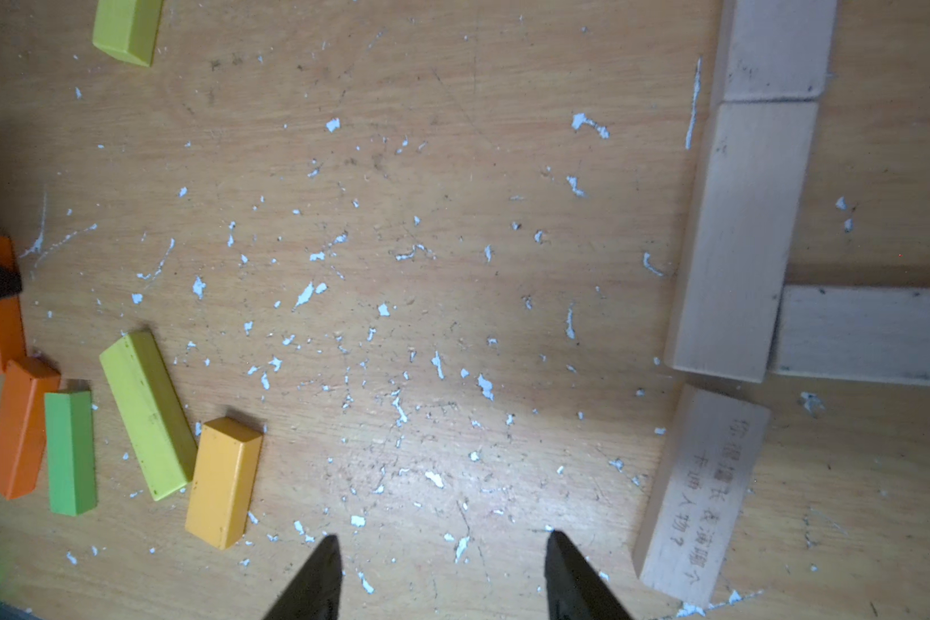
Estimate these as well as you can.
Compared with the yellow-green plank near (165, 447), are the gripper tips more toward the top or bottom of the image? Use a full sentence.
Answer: The gripper tips are closer to the bottom edge than the yellow-green plank near (165, 447).
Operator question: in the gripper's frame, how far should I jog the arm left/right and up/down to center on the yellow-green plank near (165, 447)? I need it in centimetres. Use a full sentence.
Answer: In gripper coordinates, pointing the fingers straight at the yellow-green plank near (165, 447) calls for a shift of 15.3 centimetres to the left and 6.1 centimetres down.
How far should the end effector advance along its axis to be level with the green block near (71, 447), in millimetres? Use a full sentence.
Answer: The axial distance from the jaws to the green block near (71, 447) is 124 millimetres.
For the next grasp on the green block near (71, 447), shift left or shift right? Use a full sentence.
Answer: In this image, the green block near (71, 447) sits on the gripper's left.
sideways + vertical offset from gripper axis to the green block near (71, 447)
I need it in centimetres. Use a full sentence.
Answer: To line the gripper up with the green block near (71, 447) in its own frame, it should move 23.2 centimetres to the left and 7.9 centimetres down.
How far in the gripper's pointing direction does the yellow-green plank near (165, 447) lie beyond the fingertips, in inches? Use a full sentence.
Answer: The yellow-green plank near (165, 447) lies ahead of the gripper tips, along the gripper axis, by 4.1 inches.
